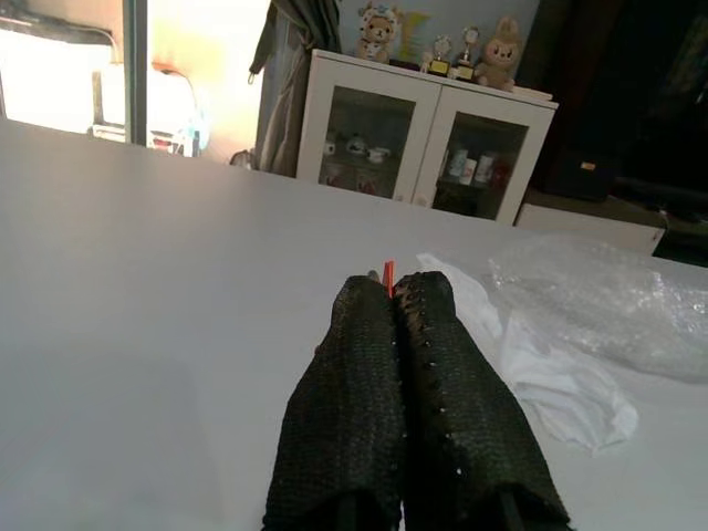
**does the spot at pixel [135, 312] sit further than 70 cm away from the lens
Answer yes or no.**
No

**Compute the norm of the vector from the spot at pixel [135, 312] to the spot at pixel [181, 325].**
Around 3.2 cm.

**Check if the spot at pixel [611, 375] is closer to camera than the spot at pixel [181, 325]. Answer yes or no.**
No

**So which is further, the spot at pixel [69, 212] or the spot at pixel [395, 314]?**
The spot at pixel [69, 212] lies farther out.

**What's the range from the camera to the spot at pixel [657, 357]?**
The camera is 36.0 cm from the spot at pixel [657, 357].

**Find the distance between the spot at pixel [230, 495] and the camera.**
The camera is 18.9 cm from the spot at pixel [230, 495].

